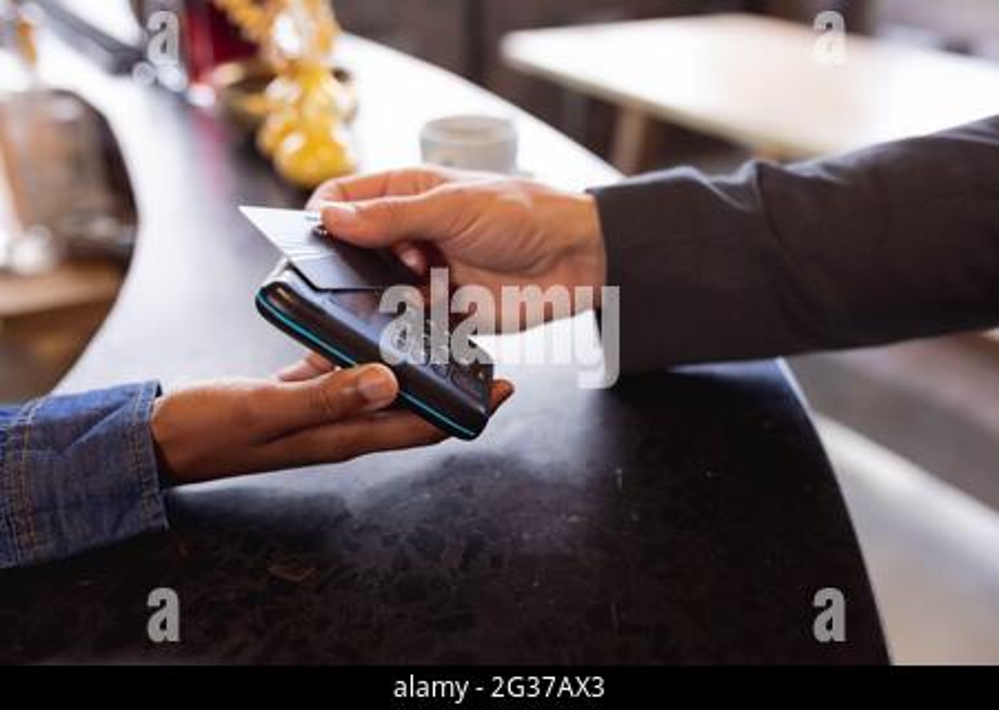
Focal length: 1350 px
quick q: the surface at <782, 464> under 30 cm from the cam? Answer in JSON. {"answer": false}
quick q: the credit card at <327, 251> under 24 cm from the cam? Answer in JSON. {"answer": false}
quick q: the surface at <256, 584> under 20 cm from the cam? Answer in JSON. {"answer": false}
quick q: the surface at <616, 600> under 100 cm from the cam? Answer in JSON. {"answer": true}
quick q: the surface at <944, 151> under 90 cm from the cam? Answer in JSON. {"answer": true}
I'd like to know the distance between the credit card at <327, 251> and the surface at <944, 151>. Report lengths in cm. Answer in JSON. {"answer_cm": 30}
